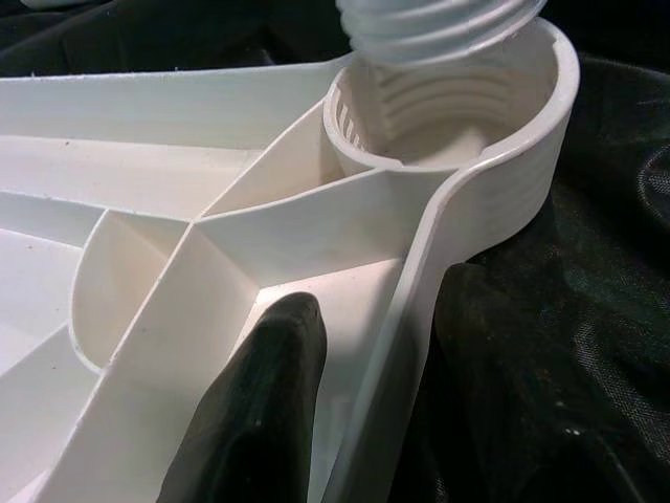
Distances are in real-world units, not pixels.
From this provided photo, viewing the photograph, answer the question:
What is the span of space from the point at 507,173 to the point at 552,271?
3.4cm

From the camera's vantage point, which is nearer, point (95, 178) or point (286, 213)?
point (286, 213)

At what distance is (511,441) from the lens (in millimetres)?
61

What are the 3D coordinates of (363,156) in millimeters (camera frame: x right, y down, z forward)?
(6, -23, 103)

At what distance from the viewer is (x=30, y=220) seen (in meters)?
0.18

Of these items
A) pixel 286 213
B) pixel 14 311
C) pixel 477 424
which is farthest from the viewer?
pixel 14 311

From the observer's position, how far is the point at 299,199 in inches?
4.27

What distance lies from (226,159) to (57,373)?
0.10 meters

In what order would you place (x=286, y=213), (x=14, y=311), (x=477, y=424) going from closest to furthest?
(x=477, y=424) < (x=286, y=213) < (x=14, y=311)

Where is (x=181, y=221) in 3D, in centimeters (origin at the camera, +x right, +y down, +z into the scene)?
(-4.7, -0.9, 12.4)

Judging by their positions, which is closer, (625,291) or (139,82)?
(625,291)

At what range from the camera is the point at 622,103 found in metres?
0.12

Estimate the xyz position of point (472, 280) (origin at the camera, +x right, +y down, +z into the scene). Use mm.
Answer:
(26, 6, 83)

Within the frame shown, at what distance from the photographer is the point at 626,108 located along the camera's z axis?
0.12 meters

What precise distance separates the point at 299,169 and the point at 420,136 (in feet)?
0.14

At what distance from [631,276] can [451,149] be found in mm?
62

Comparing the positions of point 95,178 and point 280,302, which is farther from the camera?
point 95,178

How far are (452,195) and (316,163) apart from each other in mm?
62

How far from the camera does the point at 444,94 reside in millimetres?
130

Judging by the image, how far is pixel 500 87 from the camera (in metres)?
0.12

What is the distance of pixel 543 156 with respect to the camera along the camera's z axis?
0.296 feet

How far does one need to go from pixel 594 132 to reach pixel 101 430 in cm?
15.0

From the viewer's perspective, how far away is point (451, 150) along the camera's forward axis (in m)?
0.13
